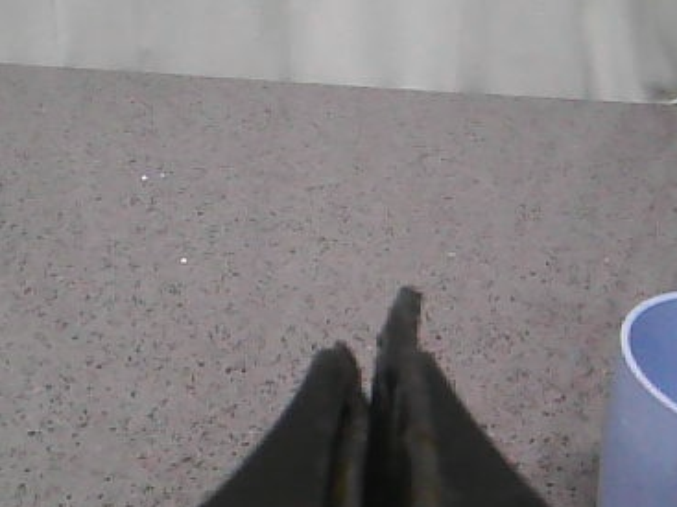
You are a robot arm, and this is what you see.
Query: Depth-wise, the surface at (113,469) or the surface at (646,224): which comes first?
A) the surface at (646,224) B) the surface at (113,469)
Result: B
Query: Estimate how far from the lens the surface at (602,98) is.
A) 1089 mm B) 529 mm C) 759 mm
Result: C
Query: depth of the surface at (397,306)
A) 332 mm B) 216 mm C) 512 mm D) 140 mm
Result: D
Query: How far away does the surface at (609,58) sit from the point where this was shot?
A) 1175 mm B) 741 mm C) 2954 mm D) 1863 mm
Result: B
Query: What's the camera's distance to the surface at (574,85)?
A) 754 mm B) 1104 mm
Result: A
